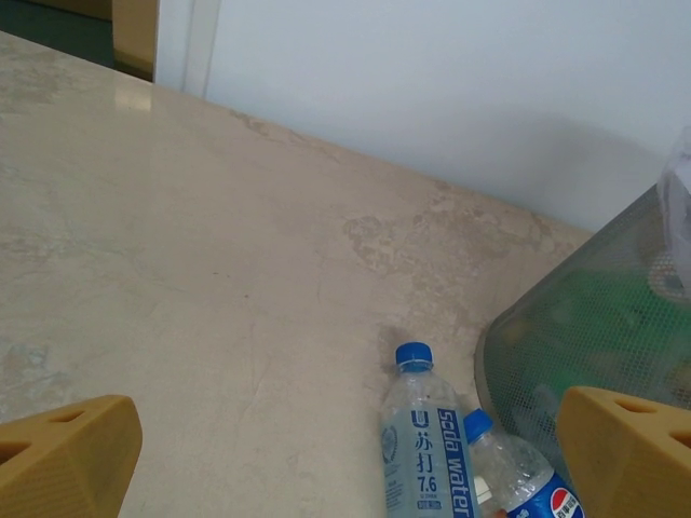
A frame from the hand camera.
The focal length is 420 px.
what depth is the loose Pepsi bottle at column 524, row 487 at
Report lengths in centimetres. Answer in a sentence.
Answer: The depth is 32.8 centimeters.
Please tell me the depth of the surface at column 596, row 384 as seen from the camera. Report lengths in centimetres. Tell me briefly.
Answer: Roughly 30.6 centimeters from the viewpoint.
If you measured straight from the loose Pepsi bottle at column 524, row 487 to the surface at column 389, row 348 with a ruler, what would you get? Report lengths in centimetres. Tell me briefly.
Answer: 15.7 centimeters or so.
